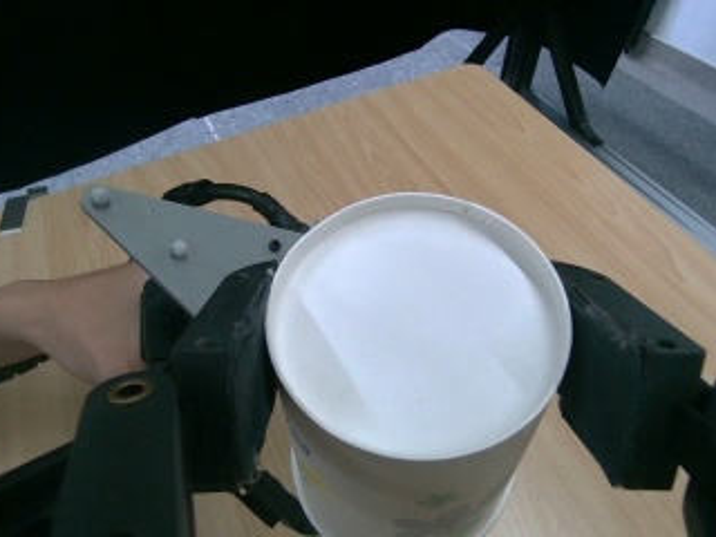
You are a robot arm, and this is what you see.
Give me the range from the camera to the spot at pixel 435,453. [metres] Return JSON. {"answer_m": 0.067}
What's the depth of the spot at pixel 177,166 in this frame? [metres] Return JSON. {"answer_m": 0.525}
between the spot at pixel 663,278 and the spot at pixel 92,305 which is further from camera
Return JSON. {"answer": "spot at pixel 663,278"}
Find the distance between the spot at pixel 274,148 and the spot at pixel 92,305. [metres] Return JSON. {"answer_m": 0.330}
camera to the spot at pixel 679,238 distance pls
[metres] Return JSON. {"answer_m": 0.437}
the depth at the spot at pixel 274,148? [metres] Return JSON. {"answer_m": 0.535}
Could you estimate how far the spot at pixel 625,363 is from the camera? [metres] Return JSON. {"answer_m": 0.071}
